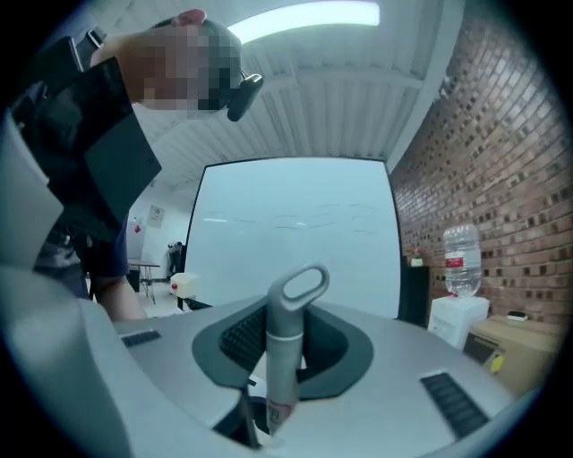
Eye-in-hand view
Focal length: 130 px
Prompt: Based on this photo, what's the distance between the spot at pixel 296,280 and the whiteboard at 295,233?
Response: Around 0.222 m.

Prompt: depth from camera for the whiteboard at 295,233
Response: Around 0.643 m.

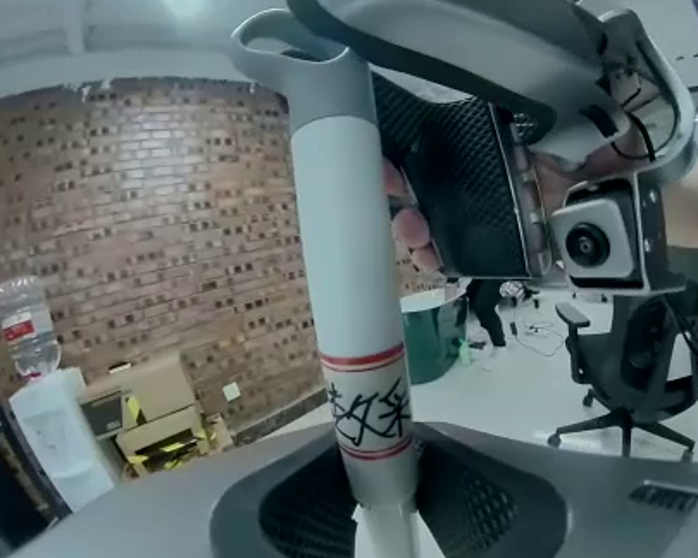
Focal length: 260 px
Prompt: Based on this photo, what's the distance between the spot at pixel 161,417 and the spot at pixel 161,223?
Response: Around 1.038 m.

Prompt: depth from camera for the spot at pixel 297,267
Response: Around 1.852 m.

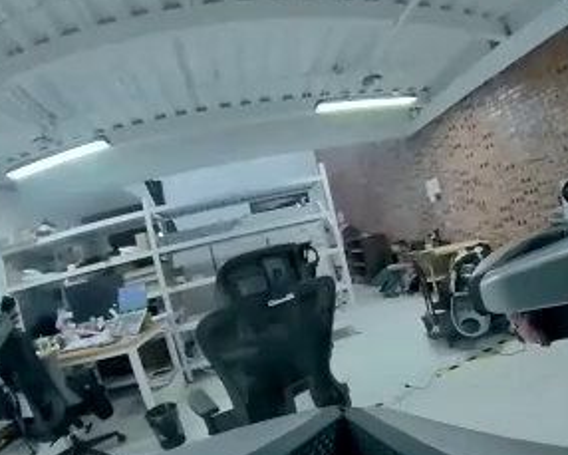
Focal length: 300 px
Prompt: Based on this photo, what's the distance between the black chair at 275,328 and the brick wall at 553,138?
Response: Around 2.894 m.

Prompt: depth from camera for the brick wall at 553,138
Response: Around 1.993 m.

